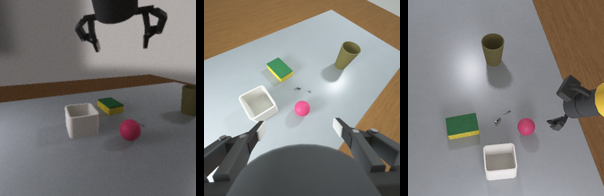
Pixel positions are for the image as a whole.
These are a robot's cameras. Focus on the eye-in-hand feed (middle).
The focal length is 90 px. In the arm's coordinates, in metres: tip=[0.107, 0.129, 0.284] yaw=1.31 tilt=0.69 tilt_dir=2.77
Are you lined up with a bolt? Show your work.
Bolt: pixel (297, 88)
Where the gripper would land if it went straight down: (294, 134)
Gap right in the picture: about 0.015 m
Gap up in the picture: about 0.181 m
Picture right, in the arm's axes = (cos(yaw), sin(yaw)) = (cos(1.31), sin(1.31)) = (0.258, 0.966)
Picture up, in the arm's axes = (-sin(yaw), cos(yaw)) = (-0.966, 0.258)
Move = gap right * picture right + gap up * picture up = 0.015 * (0.258, 0.966) + 0.181 * (-0.966, 0.258) = (-0.171, 0.061) m
New position = tip + move = (0.107, 0.129) + (-0.171, 0.061) = (-0.064, 0.190) m
Distance to move = sqrt((-0.171)^2 + 0.061^2) = 0.182 m
Lined up (within 0.02 m)? 0.182 >= 0.02, so no
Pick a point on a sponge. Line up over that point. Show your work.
Sponge: pixel (280, 69)
Where the gripper would land if it went straight down: (294, 134)
Gap right in the picture: about -0.059 m
Gap up in the picture: about 0.254 m
Picture right, in the arm's axes = (cos(yaw), sin(yaw)) = (cos(1.31), sin(1.31)) = (0.258, 0.966)
Picture up, in the arm's axes = (-sin(yaw), cos(yaw)) = (-0.966, 0.258)
Move = gap right * picture right + gap up * picture up = -0.059 * (0.258, 0.966) + 0.254 * (-0.966, 0.258) = (-0.261, 0.009) m
New position = tip + move = (0.107, 0.129) + (-0.261, 0.009) = (-0.154, 0.138) m
Distance to move = sqrt((-0.261)^2 + 0.009^2) = 0.261 m
Already lined up (within 0.02 m)? 0.261 >= 0.02, so no
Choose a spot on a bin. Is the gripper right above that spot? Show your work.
Bin: pixel (258, 104)
Where the gripper would land if it went straight down: (294, 134)
Gap right in the picture: about -0.135 m
Gap up in the picture: about 0.110 m
Picture right, in the arm's axes = (cos(yaw), sin(yaw)) = (cos(1.31), sin(1.31)) = (0.258, 0.966)
Picture up, in the arm's axes = (-sin(yaw), cos(yaw)) = (-0.966, 0.258)
Move = gap right * picture right + gap up * picture up = -0.135 * (0.258, 0.966) + 0.110 * (-0.966, 0.258) = (-0.141, -0.102) m
New position = tip + move = (0.107, 0.129) + (-0.141, -0.102) = (-0.034, 0.027) m
Distance to move = sqrt((-0.141)^2 + (-0.102)^2) = 0.174 m
Lined up (within 0.02 m)? 0.174 >= 0.02, so no
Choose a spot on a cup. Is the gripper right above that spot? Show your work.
Cup: pixel (346, 56)
Where the gripper would land if it went straight down: (294, 134)
Gap right in the picture: about 0.220 m
Gap up in the picture: about 0.293 m
Picture right, in the arm's axes = (cos(yaw), sin(yaw)) = (cos(1.31), sin(1.31)) = (0.258, 0.966)
Picture up, in the arm's axes = (-sin(yaw), cos(yaw)) = (-0.966, 0.258)
Move = gap right * picture right + gap up * picture up = 0.220 * (0.258, 0.966) + 0.293 * (-0.966, 0.258) = (-0.226, 0.288) m
New position = tip + move = (0.107, 0.129) + (-0.226, 0.288) = (-0.119, 0.417) m
Distance to move = sqrt((-0.226)^2 + 0.288^2) = 0.366 m
Lined up (within 0.02 m)? 0.366 >= 0.02, so no
